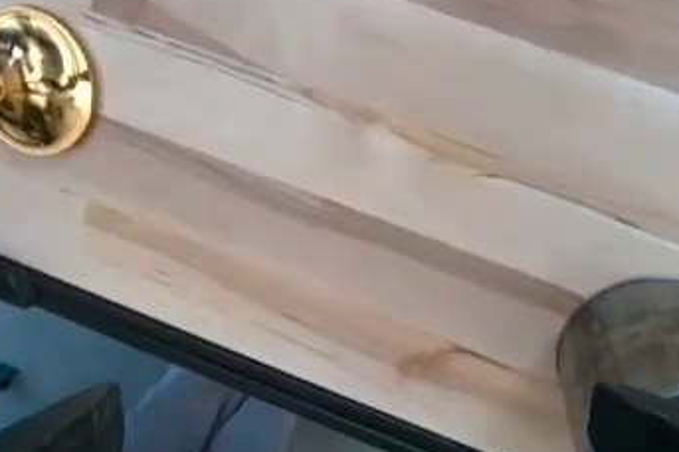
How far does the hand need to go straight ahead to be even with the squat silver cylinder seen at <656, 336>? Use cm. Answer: The squat silver cylinder seen at <656, 336> is 11.4 centimetres ahead.
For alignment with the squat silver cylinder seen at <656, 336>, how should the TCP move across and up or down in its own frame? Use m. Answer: To line the gripper up with the squat silver cylinder seen at <656, 336> in its own frame, it should move 0.113 metres to the right and 0.038 metres down.
